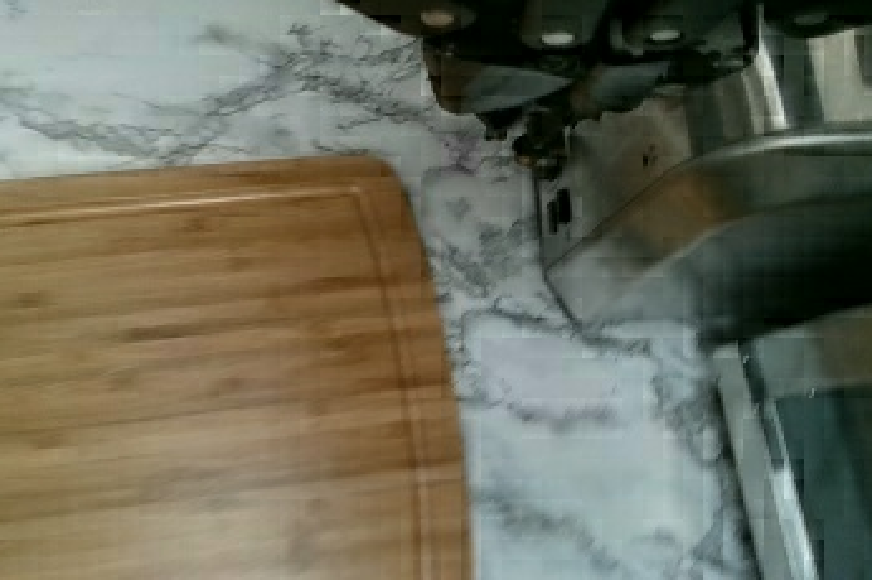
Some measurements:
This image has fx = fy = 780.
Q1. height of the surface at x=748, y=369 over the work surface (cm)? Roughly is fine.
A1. Its height is 6 centimetres.

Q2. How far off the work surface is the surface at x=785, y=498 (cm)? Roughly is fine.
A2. Its height is 5 centimetres.

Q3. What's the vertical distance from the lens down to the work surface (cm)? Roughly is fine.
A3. The camera is at 39 centimetres.

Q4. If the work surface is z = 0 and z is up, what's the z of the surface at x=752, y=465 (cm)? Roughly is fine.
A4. Its height is 4 centimetres.

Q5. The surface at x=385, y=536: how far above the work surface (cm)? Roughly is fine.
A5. Its height is 2 centimetres.

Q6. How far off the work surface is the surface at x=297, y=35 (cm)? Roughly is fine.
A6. It's 0 centimetres up.

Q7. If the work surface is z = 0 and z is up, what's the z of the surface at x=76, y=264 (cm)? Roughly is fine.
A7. Its height is 2 centimetres.

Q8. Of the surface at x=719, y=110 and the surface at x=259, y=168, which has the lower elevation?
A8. The surface at x=259, y=168 is lower.

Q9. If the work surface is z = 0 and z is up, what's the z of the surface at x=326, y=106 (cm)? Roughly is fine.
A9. Its height is 0 centimetres.

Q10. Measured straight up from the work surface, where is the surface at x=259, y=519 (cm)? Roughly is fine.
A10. It's 2 centimetres up.

